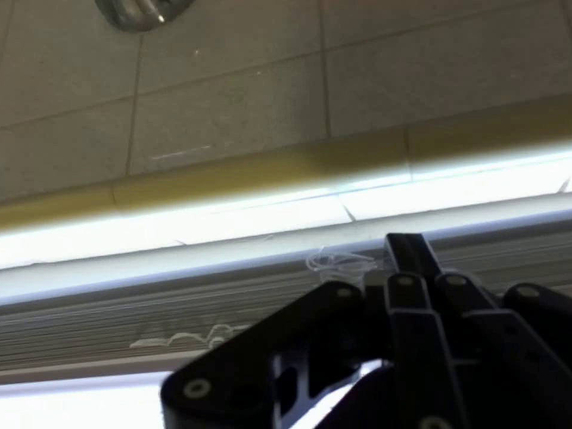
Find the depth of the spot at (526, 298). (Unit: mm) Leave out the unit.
112
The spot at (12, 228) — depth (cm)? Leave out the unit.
26.0
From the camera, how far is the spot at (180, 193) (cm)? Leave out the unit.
22.4
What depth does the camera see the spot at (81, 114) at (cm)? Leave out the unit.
26.1
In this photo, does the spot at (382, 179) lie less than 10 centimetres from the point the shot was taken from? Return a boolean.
false
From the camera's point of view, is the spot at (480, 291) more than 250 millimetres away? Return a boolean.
false
